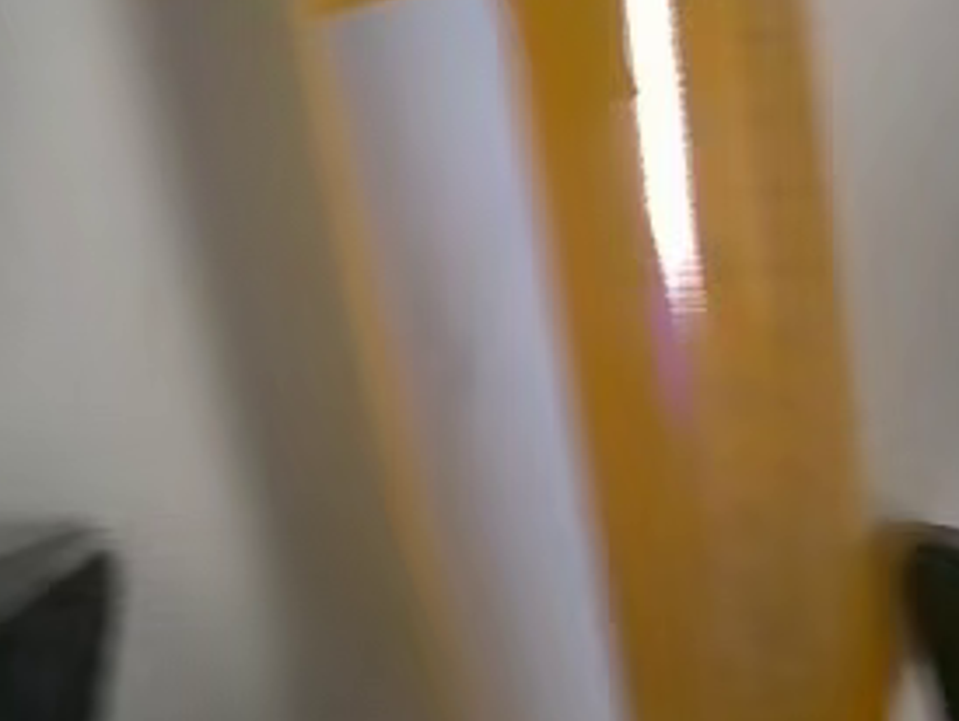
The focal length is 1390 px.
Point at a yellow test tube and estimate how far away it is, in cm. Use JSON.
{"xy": [596, 421], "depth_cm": 8.2}
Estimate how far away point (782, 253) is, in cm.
8.5
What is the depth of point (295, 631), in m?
0.108
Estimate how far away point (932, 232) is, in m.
0.097
